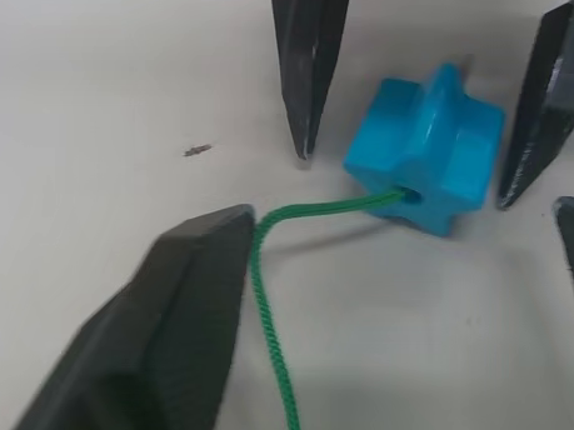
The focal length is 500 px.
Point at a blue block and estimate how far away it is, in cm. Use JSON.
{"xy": [427, 141], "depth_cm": 10.1}
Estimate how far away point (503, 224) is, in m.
0.121
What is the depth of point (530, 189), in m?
0.126
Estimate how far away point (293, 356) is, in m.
0.103
